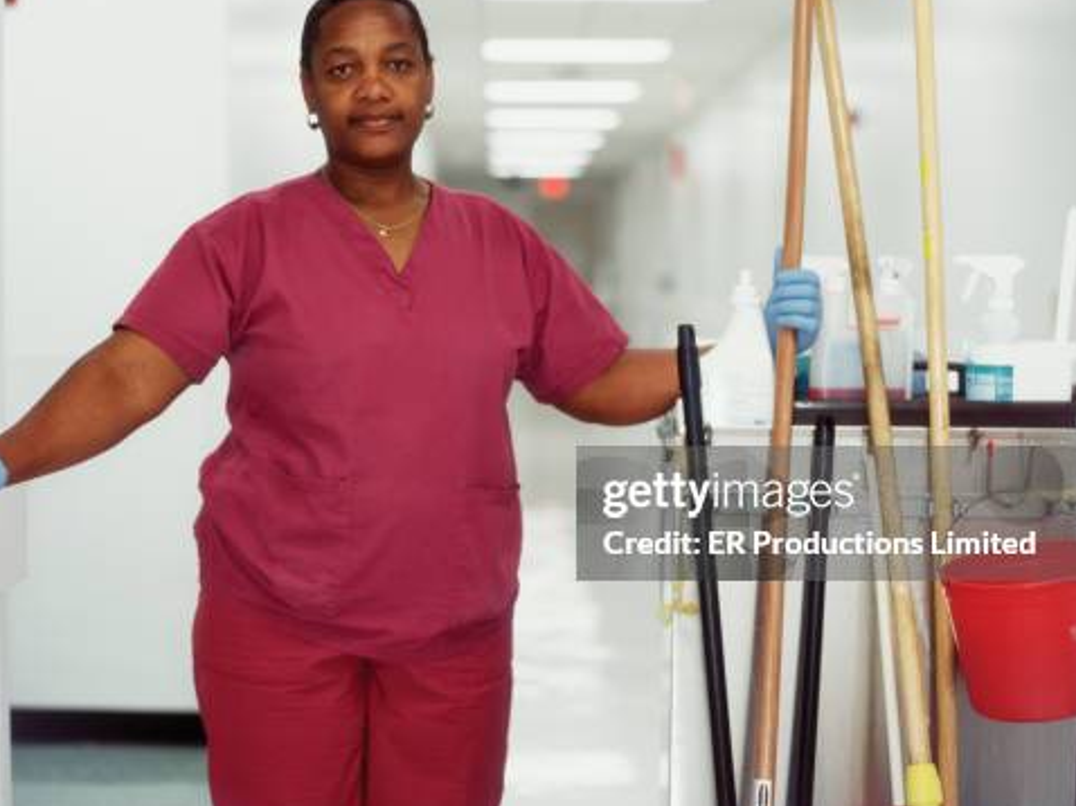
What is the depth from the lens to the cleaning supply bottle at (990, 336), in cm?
196.1
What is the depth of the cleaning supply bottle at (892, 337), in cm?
198.2
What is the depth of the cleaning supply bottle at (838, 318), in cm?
192.1
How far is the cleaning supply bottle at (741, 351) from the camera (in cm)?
187.0
